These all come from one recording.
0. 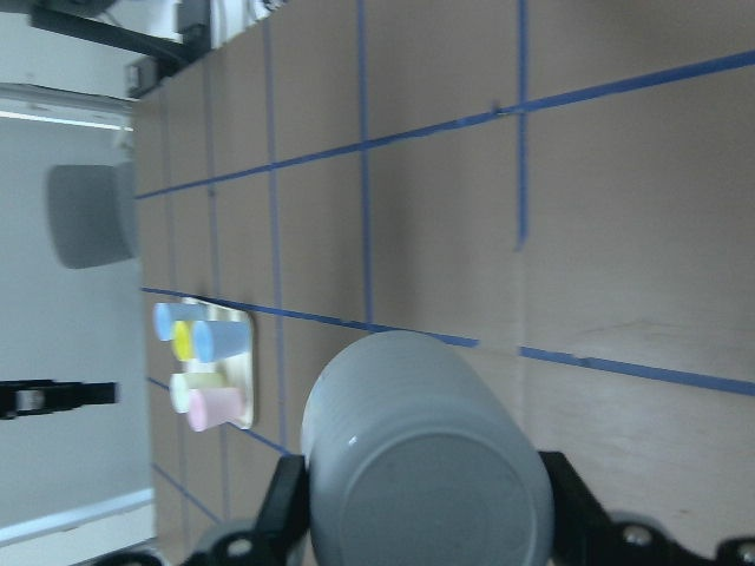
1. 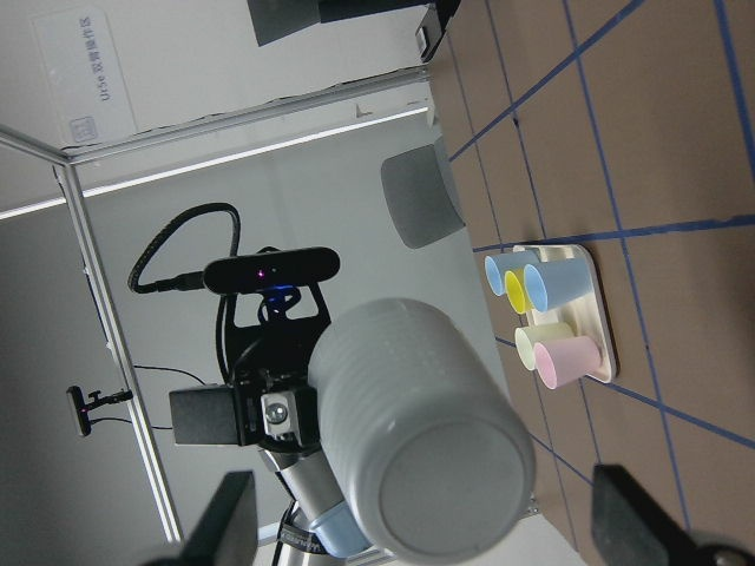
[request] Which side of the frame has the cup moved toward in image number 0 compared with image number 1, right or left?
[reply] left
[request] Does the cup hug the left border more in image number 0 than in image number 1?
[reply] yes
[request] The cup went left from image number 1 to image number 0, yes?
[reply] yes
